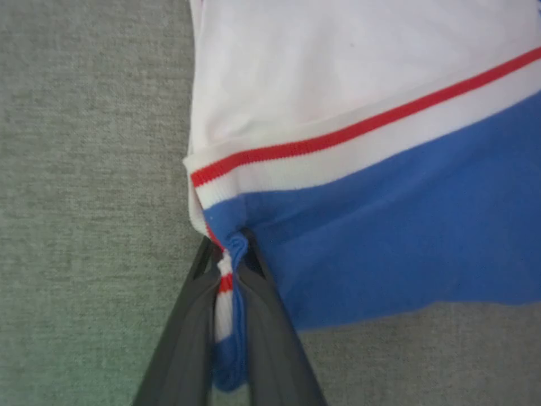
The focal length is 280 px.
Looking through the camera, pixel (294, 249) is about ten centimetres away.
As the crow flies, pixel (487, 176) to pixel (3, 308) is nineteen centimetres.
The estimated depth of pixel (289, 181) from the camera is ten centimetres.
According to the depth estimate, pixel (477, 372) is thirteen centimetres from the camera.
